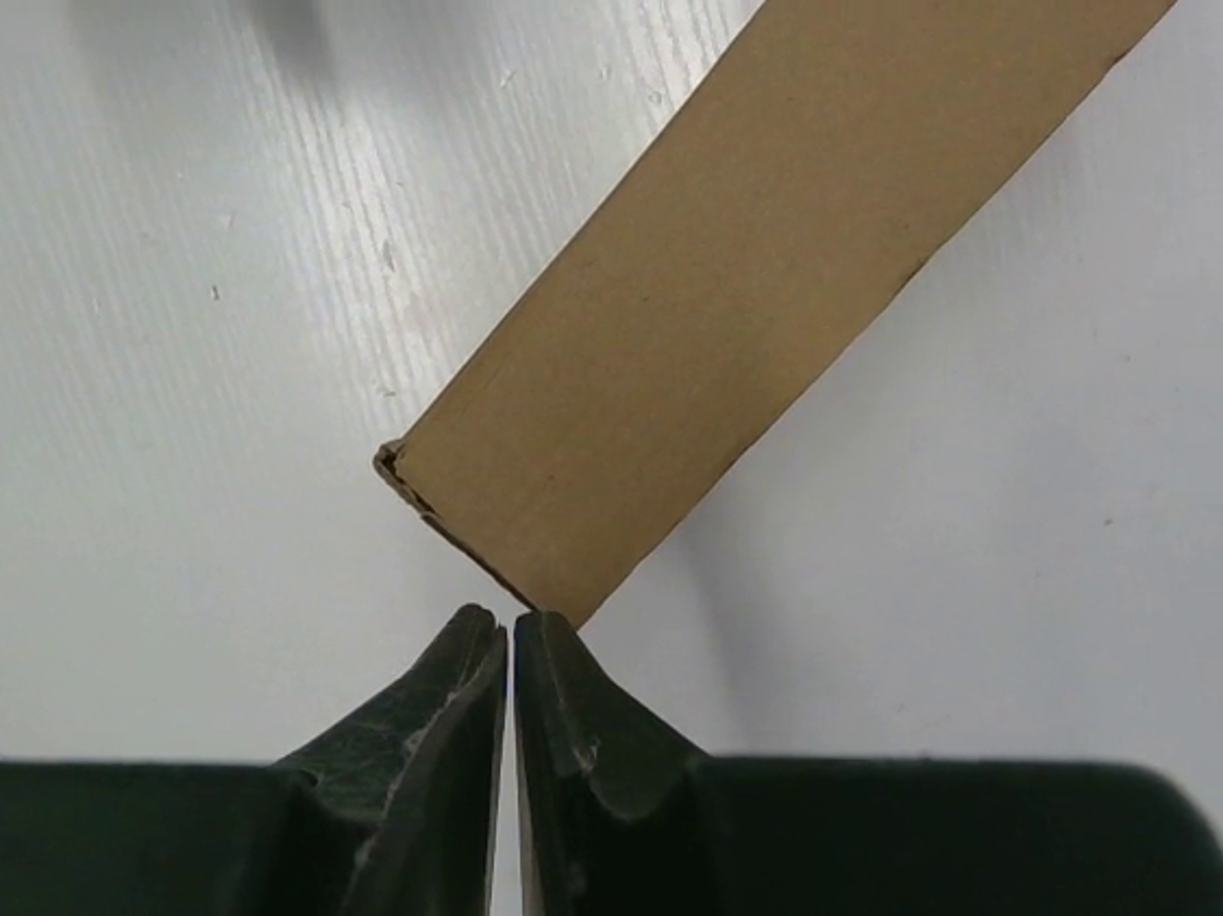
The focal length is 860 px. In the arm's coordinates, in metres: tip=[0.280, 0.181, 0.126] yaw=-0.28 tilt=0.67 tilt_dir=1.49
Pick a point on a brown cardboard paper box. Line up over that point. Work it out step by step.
Brown cardboard paper box: at (854, 129)
Going straight down, the gripper lands at: (523, 589)
Error right in the picture ≈ 0.055 m
Error up in the picture ≈ 0.083 m
Picture right, in the arm's axes = (cos(yaw), sin(yaw)) = (cos(-0.28), sin(-0.28)) = (0.961, -0.276)
Picture up, in the arm's axes = (-sin(yaw), cos(yaw)) = (0.276, 0.961)
Move = error right × picture right + error up × picture up = 0.055 × (0.961, -0.276) + 0.083 × (0.276, 0.961) = (0.076, 0.065) m
New position = tip + move = (0.280, 0.181) + (0.076, 0.065) = (0.356, 0.246) m
Length of the move = √(0.076² + 0.065²) = 0.100 m
Lined up to begin with (within 0.02 m)? 0.100 ≥ 0.02, so no
